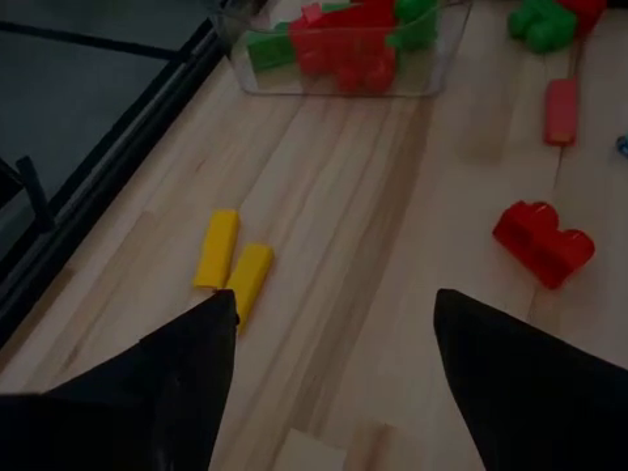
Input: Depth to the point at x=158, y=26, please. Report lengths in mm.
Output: Along the camera's viewing axis, the point at x=158, y=26 is 2141 mm out.
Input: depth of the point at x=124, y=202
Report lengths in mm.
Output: Along the camera's viewing axis, the point at x=124, y=202 is 413 mm out.
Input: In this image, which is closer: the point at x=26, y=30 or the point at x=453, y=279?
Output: Weighing the point at x=26, y=30 against the point at x=453, y=279 for camera distance, the nearer is the point at x=453, y=279.
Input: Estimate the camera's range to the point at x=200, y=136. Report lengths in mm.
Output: The image puts the point at x=200, y=136 at a depth of 450 mm.
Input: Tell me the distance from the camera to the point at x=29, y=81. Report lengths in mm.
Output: In this image, the depth of the point at x=29, y=81 is roughly 2030 mm.
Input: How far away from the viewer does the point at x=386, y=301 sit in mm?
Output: The point at x=386, y=301 sits 329 mm from the camera.
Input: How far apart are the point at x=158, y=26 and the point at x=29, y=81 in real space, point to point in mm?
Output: A string stretched from the point at x=158, y=26 to the point at x=29, y=81 would measure 688 mm.
